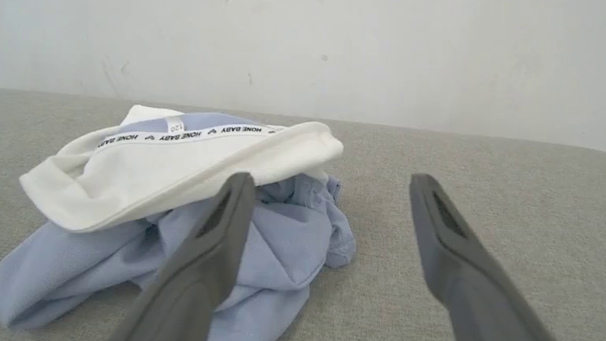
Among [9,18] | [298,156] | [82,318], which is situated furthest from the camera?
[9,18]

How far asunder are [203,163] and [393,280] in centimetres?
14.9

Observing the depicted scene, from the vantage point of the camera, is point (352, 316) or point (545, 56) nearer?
point (352, 316)

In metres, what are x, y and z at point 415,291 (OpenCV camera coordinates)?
(0.076, 0.081, 0.258)

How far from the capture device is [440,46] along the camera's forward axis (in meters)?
0.564

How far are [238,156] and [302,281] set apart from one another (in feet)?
0.267

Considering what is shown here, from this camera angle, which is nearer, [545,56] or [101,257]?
[101,257]

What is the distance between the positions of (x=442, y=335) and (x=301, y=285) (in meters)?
0.092

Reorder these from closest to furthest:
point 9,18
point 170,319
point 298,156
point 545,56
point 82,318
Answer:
point 170,319 → point 298,156 → point 82,318 → point 545,56 → point 9,18

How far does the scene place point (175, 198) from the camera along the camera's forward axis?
0.683 ft

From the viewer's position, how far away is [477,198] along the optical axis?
1.152 ft

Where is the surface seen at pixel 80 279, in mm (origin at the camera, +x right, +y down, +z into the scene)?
(-125, 62, 231)

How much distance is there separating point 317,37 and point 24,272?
19.19 inches

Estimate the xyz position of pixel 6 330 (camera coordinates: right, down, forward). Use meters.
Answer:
(-0.173, 0.093, 0.240)

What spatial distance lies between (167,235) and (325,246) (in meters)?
0.093

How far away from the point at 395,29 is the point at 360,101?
0.124m

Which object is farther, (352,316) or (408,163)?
(408,163)

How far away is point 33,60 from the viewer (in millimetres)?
739

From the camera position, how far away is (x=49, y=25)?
0.695 m

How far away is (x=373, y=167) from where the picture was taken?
399mm

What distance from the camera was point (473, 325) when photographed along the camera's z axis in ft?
0.225

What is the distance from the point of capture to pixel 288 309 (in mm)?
239

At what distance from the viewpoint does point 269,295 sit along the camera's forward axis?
0.231m
